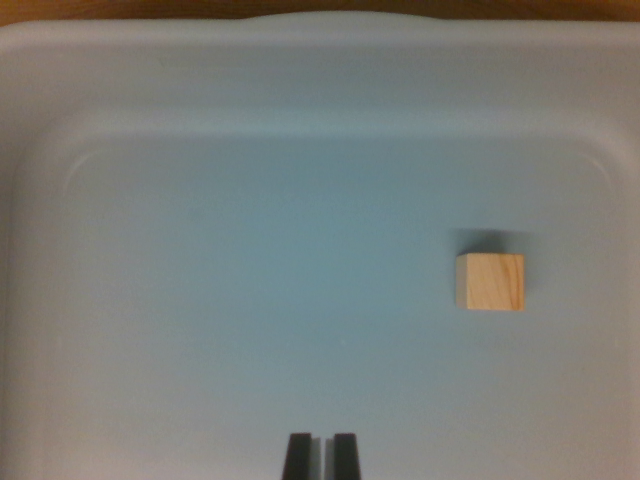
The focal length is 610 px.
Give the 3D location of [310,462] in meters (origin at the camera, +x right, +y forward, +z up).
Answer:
(-0.003, 0.134, -0.047)

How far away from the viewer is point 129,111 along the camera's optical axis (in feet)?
1.711

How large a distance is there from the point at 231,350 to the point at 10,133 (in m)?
0.246

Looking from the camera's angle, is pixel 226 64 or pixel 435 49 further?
pixel 226 64

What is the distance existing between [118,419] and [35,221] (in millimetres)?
180

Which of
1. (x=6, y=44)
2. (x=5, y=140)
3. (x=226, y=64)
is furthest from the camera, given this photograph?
(x=5, y=140)

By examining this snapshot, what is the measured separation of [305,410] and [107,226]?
22.9cm

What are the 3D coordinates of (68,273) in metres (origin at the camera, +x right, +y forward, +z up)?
(-0.216, 0.519, -0.023)

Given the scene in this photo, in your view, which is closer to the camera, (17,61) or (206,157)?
(17,61)

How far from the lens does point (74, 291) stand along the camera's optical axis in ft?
1.700

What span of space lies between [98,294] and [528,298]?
363 millimetres

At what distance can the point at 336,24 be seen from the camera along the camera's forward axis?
40.7 cm

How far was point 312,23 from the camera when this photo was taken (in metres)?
0.407

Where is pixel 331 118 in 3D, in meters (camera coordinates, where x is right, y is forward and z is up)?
(0.006, 0.529, 0.111)

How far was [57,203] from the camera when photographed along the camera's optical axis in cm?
52.3

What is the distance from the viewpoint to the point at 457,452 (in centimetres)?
50.9

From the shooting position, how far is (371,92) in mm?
527

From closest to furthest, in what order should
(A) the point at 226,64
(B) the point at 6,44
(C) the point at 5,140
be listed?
1. (B) the point at 6,44
2. (A) the point at 226,64
3. (C) the point at 5,140

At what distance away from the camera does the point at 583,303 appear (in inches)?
20.41

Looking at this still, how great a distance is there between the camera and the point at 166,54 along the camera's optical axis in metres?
0.433

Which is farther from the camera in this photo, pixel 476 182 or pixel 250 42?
pixel 476 182

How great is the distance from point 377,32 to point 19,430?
0.421 metres

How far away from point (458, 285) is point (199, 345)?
22.2cm
